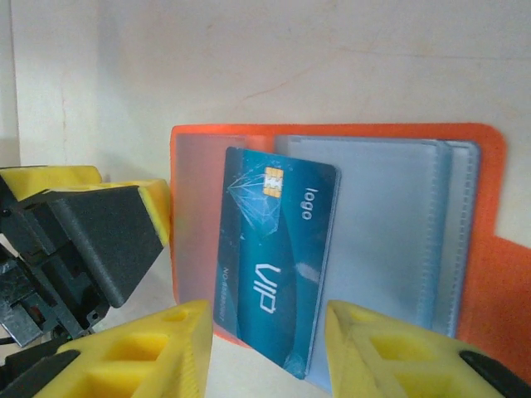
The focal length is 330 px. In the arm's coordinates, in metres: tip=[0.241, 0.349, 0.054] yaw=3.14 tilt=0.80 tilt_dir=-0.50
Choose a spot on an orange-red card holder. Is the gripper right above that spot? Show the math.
Orange-red card holder: pixel (482, 274)
Going straight down, the gripper lands at: (332, 283)
Gap right in the picture: about 0.045 m
Gap up in the picture: about 0.013 m
Picture right, in the arm's axes = (cos(yaw), sin(yaw)) = (cos(3.14), sin(3.14)) = (-1.000, 0.002)
Picture up, in the arm's axes = (-sin(yaw), cos(yaw)) = (-0.002, -1.000)
Move = gap right * picture right + gap up * picture up = 0.045 * (-1.000, 0.002) + 0.013 * (-0.002, -1.000) = (-0.045, -0.013) m
Target = tip + move = (0.241, 0.349) + (-0.045, -0.013) = (0.196, 0.336) m
Length of the move = sqrt((-0.045)^2 + (-0.013)^2) = 0.047 m
Lined up (within 0.02 m)? 0.047 >= 0.02, so no
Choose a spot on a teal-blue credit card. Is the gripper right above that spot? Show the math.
Teal-blue credit card: pixel (274, 249)
Going straight down, the gripper lands at: (332, 283)
Gap right in the picture: about -0.026 m
Gap up in the picture: about 0.009 m
Picture right, in the arm's axes = (cos(yaw), sin(yaw)) = (cos(3.14), sin(3.14)) = (-1.000, 0.002)
Picture up, in the arm's axes = (-sin(yaw), cos(yaw)) = (-0.002, -1.000)
Move = gap right * picture right + gap up * picture up = -0.026 * (-1.000, 0.002) + 0.009 * (-0.002, -1.000) = (0.026, -0.009) m
Target = tip + move = (0.241, 0.349) + (0.026, -0.009) = (0.267, 0.340) m
Length of the move = sqrt(0.026^2 + (-0.009)^2) = 0.028 m
Lined up (within 0.02 m)? 0.028 >= 0.02, so no
